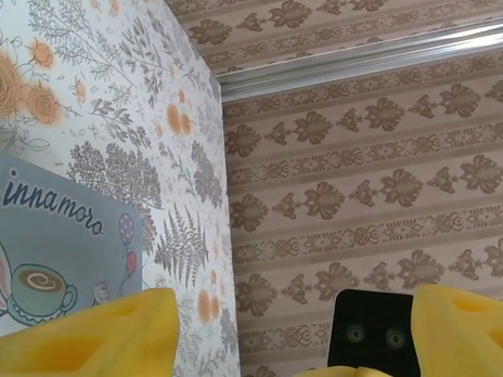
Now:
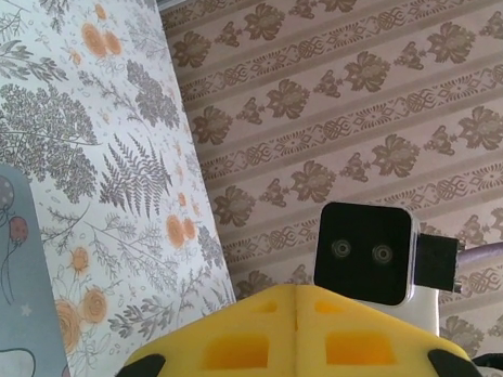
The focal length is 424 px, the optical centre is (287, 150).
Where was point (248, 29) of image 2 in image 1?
[297, 132]
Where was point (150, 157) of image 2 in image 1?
[196, 230]
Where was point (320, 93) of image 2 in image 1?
[355, 200]
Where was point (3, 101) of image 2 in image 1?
[107, 156]
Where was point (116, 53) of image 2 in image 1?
[187, 132]
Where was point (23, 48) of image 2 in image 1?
[127, 115]
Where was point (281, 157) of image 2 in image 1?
[309, 254]
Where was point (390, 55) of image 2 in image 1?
[424, 176]
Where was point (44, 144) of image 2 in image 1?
[126, 199]
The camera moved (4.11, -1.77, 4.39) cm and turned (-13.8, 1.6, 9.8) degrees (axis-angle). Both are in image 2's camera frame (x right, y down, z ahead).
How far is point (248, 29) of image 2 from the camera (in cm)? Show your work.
Same point in image 1: (297, 132)
Lens distortion: small
Without the rotation = (297, 132) rotated by (13.8, -1.6, -9.8) degrees = (273, 27)
Shift in x = 273 − 248 = 25 px
Pixels from centre = 273 − 287 = -14 px
Depth = (focal length × move right − pixels from centre × move ahead) / shift = (424 × 4.11 − (-14) × 4.39) / 25 = (1742.64 − (-61.46)) / 25 = 1804.1 / 25 = 72.2 cm
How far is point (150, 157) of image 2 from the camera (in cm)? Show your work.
Same point in image 1: (196, 230)
Lens distortion: small
Without the rotation = (196, 230) rotated by (13.8, -1.6, -9.8) degrees = (192, 143)
Shift in x = 192 − 150 = 42 px
Pixels from centre = 192 − 287 = -95 px
Depth = (focal length × move right − pixels from centre × move ahead) / shift = (424 × 4.11 − (-95) × 4.39) / 42 = (1742.64 − (-417.05)) / 42 = 2159.69 / 42 = 51.4 cm
